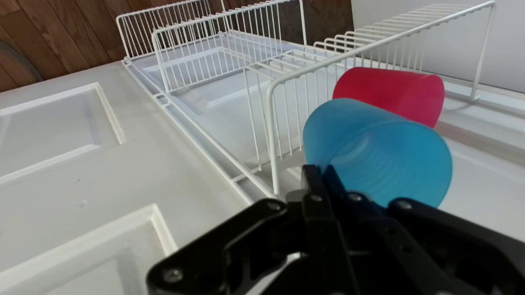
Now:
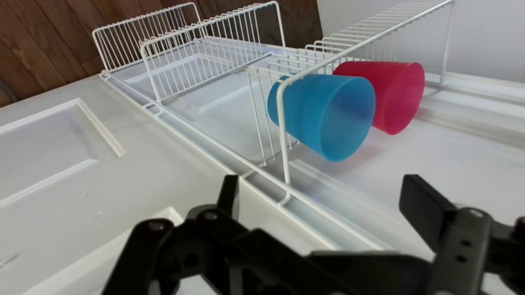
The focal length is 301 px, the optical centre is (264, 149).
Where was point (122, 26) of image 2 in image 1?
[147, 14]
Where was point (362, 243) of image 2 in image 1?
hidden
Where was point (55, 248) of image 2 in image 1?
[34, 234]
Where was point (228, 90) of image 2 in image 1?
[240, 86]
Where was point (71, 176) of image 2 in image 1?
[70, 161]
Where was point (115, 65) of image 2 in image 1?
[138, 53]
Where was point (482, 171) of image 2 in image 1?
[507, 203]
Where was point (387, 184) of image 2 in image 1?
hidden
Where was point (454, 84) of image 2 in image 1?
[487, 99]
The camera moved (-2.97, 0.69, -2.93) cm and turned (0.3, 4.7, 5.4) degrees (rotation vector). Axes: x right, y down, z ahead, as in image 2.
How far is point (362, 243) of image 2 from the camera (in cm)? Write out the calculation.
Same point in image 1: hidden, so can't triangulate
Estimated depth ≈ 24.9 cm
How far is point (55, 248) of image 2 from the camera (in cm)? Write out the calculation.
Same point in image 1: (34, 234)
Lens distortion: small
Corrected for the turn = (34, 234) rotated by (-0.3, -4.7, -5.4) degrees = (2, 266)
Parallax in x = 2 − 55 = -53 px
Pixels from centre = 2 − 264 = -262 px
Depth = (focal length × move right − pixels from centre × move ahead) / parallax = (301 × (-2.97) − (-262) × (-2.93)) / (-53) = (-893.97 − 767.66) / (-53) = -1661.63 / (-53) = 31.4 cm
